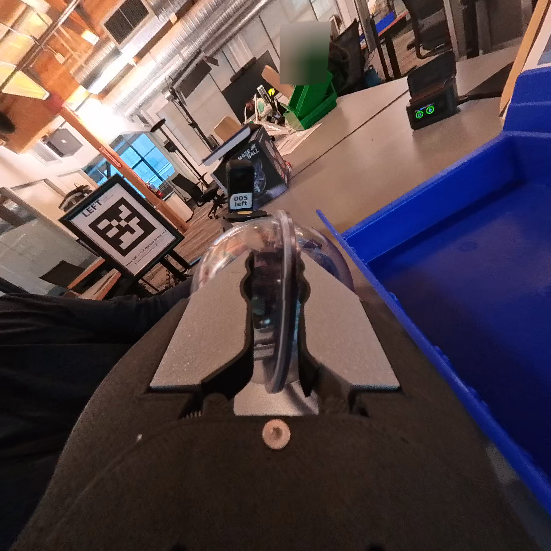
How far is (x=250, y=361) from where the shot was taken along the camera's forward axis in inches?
3.05

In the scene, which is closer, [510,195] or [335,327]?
[335,327]

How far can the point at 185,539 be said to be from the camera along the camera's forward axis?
0.122 ft

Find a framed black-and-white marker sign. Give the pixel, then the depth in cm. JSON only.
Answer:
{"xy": [119, 223], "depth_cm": 82.0}

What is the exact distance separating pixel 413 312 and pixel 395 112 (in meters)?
0.636

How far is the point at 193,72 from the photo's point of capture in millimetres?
1438

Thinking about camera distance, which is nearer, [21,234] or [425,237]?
[425,237]

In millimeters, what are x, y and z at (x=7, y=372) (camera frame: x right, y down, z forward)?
(-346, 124, 298)

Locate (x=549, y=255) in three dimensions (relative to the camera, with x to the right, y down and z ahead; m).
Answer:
(0.225, -0.017, 0.190)

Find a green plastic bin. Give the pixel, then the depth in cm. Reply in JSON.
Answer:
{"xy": [310, 104], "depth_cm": 110.3}

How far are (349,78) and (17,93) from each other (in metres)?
4.701

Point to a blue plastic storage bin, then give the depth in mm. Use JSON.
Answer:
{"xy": [462, 283], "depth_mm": 214}

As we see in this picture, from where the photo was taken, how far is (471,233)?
244 millimetres

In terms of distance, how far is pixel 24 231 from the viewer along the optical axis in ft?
12.058

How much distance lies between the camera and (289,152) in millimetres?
1034

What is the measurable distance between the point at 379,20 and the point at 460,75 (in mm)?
4634

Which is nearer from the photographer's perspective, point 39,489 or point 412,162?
point 39,489

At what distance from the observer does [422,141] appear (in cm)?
43.6

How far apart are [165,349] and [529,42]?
0.421 meters

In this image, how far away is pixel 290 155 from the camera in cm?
99.5

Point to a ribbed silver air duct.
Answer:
[190,38]
